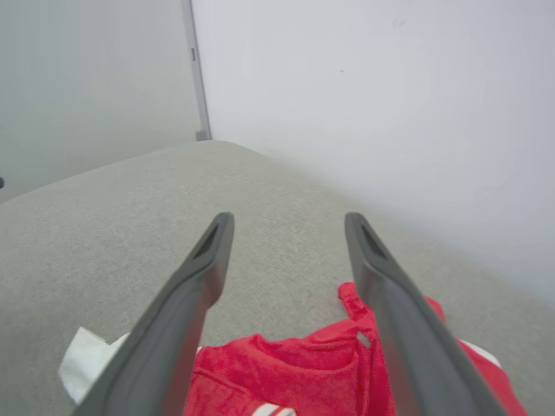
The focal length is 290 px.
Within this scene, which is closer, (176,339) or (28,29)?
(176,339)

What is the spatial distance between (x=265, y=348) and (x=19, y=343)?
0.844ft

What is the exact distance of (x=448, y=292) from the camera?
0.30 meters

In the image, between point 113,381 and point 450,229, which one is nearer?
point 113,381

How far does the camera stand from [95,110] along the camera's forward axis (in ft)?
2.81

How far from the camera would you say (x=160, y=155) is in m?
0.63

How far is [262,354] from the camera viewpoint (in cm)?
20.1

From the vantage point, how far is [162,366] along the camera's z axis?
2.35 inches

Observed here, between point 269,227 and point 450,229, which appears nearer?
point 269,227

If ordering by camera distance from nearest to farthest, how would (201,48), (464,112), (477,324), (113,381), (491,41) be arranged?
(113,381), (477,324), (491,41), (464,112), (201,48)

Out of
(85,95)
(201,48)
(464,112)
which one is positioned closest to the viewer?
(464,112)

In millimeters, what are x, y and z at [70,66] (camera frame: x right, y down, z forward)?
(-574, -393, 771)

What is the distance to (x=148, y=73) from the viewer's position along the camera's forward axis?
0.90 meters

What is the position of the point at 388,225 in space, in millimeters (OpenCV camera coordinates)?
(165, 26, 412)

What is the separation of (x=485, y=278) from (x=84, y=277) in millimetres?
477

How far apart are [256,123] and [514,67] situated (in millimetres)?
649

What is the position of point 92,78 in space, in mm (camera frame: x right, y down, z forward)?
(-539, -377, 818)

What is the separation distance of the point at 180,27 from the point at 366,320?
1.02m

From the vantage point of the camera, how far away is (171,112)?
100.8 centimetres

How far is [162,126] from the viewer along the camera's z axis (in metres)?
1.01

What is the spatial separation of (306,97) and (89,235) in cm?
53.8

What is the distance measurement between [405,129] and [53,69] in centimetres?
90.9

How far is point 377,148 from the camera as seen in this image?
0.59 meters
